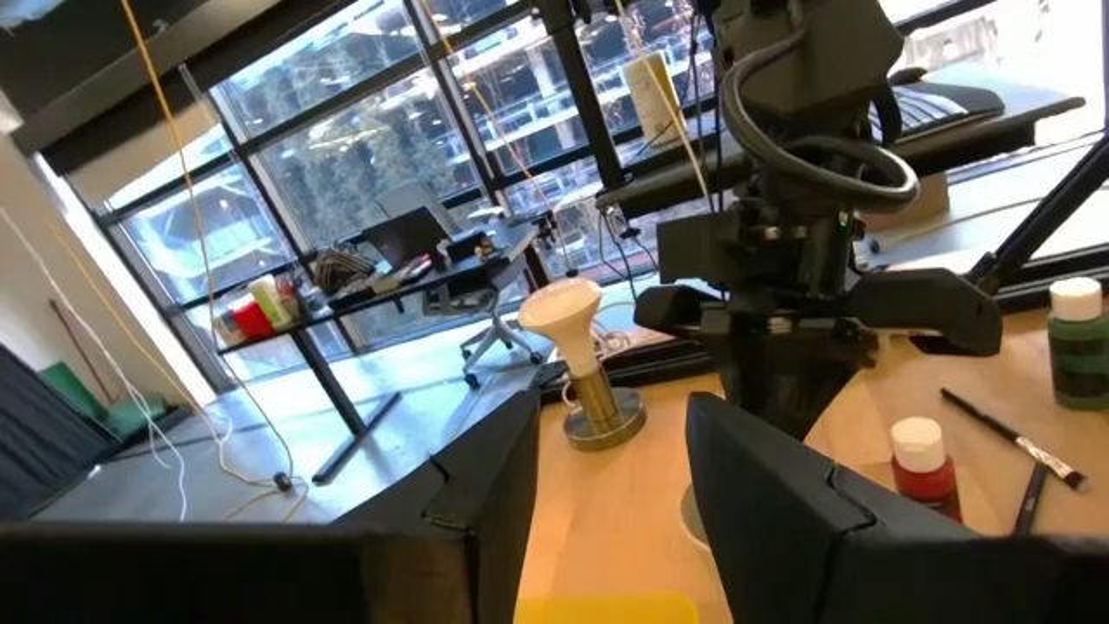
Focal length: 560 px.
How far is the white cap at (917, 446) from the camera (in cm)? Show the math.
Real span: about 3.1 cm
Opposite edges: (912, 418), (923, 471)
Apparent span = sqrt((923 - 912)^2 + (471 - 418)^2) = 54 px
Depth = focal length * real span / apparent span = 560 * 3.1 / 54 = 32.1 cm
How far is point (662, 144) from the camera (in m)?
1.175
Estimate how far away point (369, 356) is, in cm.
419.2
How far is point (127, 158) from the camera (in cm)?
385.8
